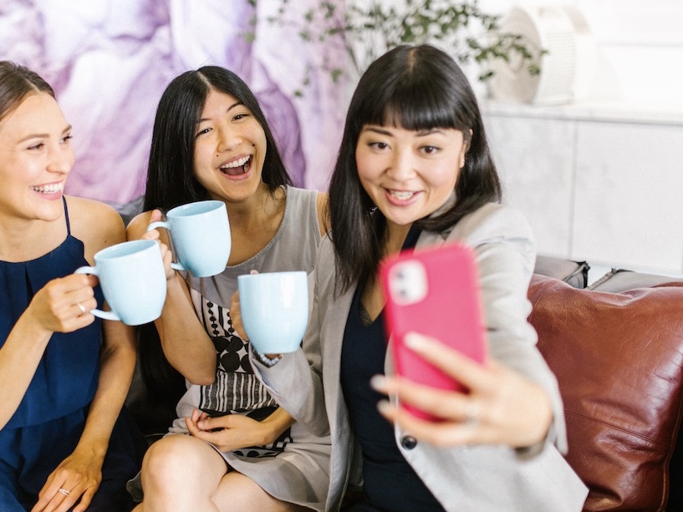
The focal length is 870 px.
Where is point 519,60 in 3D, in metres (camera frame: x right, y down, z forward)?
(0.72, -0.80, 3.60)

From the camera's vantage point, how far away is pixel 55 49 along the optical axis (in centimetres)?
285

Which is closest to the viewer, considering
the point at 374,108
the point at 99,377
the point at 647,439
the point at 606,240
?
the point at 374,108

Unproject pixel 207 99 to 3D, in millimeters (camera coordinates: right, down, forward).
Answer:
(-250, -292, 1610)

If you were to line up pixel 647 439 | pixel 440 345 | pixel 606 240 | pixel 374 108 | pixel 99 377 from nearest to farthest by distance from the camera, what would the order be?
pixel 440 345
pixel 374 108
pixel 647 439
pixel 99 377
pixel 606 240

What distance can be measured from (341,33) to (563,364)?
256 centimetres

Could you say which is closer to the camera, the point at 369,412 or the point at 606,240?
the point at 369,412

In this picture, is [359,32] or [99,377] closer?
[99,377]

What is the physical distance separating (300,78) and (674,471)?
255 centimetres

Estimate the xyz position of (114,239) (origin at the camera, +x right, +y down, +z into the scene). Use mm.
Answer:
(-461, -34, 1733)

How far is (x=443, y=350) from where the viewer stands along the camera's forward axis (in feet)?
2.73

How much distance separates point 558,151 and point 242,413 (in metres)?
2.28

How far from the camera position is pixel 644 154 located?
3.34 metres

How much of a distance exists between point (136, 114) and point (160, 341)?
4.92 feet

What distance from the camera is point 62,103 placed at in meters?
2.89

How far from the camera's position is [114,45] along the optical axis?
2929 millimetres

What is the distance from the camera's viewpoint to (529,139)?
3583 mm

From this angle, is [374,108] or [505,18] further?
[505,18]

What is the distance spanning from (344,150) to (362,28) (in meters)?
2.42

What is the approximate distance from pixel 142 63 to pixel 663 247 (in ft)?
6.75

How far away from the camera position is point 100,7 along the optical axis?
2.87m

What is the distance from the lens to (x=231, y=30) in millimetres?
3321

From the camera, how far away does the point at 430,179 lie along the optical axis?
1220mm
